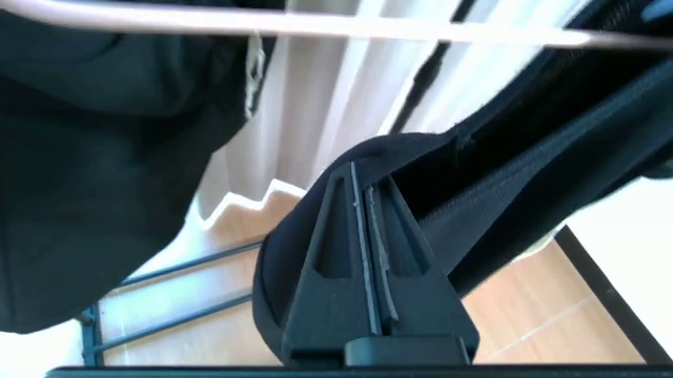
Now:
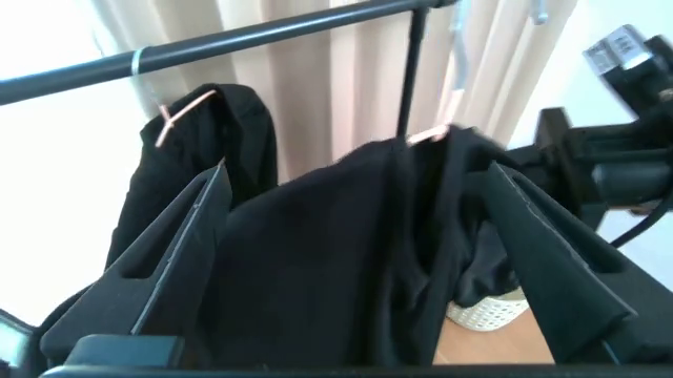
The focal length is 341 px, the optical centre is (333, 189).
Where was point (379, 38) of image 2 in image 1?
out of view
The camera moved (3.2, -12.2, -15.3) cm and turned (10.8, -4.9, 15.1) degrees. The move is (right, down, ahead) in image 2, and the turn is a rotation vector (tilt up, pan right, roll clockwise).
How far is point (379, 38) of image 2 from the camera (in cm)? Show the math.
In image 1: out of view, so can't triangulate
Depth by eye ≈ 72.3 cm
